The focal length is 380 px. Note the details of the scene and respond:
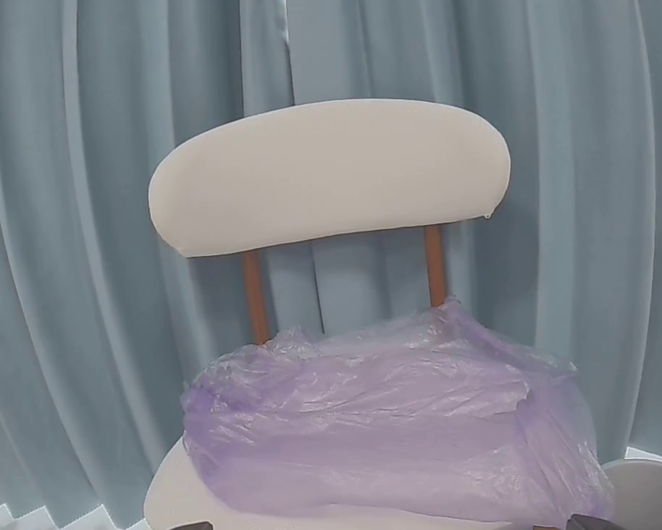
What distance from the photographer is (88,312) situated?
669mm

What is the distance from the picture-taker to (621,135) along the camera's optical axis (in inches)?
21.06

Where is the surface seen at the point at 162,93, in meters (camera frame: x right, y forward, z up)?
(-0.257, 0.546, 0.265)

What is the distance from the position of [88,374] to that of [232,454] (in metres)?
0.60

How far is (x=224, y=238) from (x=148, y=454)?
497 millimetres

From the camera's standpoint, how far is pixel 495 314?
0.66 metres

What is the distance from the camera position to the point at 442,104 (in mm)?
521

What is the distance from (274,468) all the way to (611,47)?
0.80 meters

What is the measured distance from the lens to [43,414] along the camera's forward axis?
2.155ft

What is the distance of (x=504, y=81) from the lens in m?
0.56

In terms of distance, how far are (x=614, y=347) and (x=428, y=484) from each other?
633 millimetres

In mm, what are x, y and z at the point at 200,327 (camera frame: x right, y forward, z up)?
(-216, 601, -96)

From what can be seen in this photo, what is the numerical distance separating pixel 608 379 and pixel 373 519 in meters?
0.66

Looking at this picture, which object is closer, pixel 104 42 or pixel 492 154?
pixel 492 154

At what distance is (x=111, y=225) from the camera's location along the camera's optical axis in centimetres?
60.0

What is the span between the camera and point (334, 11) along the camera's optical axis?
0.58m

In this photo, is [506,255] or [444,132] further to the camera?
[506,255]

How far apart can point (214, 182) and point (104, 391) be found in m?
0.52

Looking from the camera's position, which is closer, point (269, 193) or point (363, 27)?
point (269, 193)

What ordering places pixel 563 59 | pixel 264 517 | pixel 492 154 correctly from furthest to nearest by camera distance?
pixel 563 59
pixel 492 154
pixel 264 517

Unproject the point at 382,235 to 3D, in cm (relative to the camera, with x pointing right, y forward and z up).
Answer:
(9.3, 68.3, 5.4)

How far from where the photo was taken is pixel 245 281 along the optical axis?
1.936 ft

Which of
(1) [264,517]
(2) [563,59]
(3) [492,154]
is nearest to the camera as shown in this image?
(1) [264,517]
